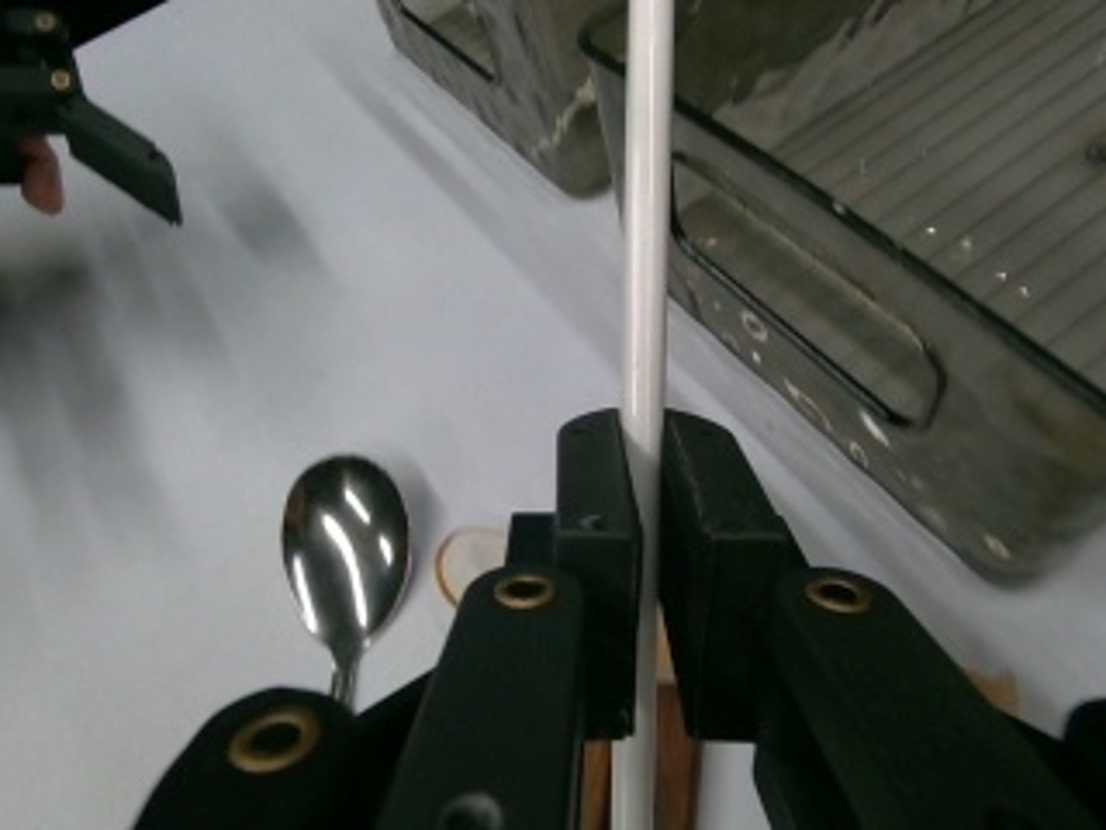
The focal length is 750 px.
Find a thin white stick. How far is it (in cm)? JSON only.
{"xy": [641, 430], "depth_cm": 9.4}
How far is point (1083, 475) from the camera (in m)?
0.124
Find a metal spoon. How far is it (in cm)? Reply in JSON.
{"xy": [347, 527], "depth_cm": 19.6}
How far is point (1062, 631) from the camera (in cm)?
16.2
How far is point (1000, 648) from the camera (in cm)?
16.3
